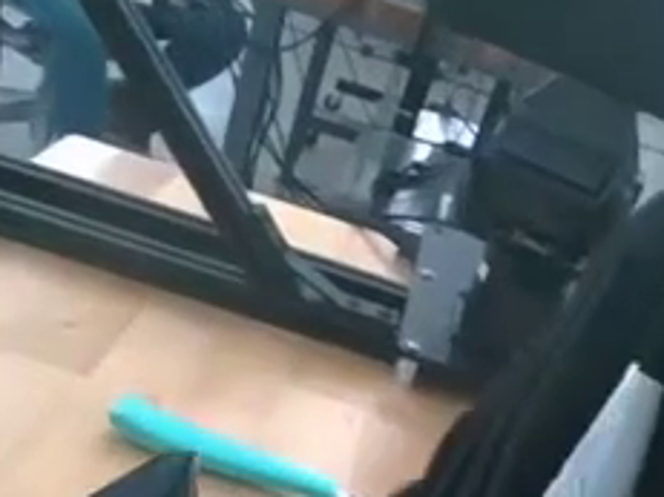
Could you estimate how far point (139, 15) is from the camera? Round it. Don't use digits. Fifty-two centimetres.
Work out how much farther point (182, 208) lies from the camera than the cloth at (642, 383) does. Round it. Don't use digits. Fifty-one centimetres.
Estimate how far from the lens point (383, 429) is. Round it. Don't use digits. Forty-nine centimetres.
Does the gap between the lens and point (375, 308) exceed 30 centimetres? Yes or no? Yes.
